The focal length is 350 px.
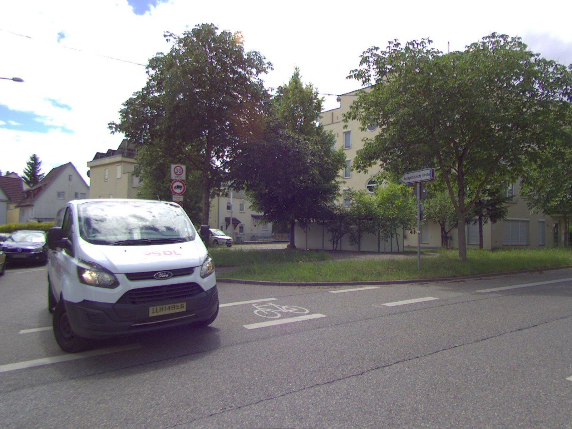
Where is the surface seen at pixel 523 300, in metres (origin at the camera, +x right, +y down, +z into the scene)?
(4.64, 1.62, 6.95)

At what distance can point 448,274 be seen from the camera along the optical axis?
416 inches

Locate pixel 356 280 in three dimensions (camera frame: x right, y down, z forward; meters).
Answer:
(1.91, 1.71, 9.54)

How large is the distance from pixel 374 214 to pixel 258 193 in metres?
7.08

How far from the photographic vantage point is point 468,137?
572 inches

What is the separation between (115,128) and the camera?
15431 mm

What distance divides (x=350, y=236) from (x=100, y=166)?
31.8 m

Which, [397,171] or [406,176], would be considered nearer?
[406,176]

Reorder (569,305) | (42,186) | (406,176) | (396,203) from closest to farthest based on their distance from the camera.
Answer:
(569,305), (406,176), (396,203), (42,186)

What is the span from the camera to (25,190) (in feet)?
172

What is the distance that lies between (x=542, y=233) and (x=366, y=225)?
66.4ft

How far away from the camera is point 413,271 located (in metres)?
10.4

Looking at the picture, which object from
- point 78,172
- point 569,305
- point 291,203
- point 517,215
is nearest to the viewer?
point 569,305

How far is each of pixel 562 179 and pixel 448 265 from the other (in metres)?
10.8

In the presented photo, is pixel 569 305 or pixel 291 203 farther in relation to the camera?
pixel 291 203

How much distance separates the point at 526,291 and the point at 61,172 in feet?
190

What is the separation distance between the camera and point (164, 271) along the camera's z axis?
442 cm

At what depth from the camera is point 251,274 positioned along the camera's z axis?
10204 millimetres

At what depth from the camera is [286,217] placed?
22.2 meters

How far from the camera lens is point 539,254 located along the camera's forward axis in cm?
1483

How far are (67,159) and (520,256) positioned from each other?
56.6 m

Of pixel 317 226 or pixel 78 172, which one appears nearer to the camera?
pixel 317 226

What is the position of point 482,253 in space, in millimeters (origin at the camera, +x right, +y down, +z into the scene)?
(8900, 1691, 16071)
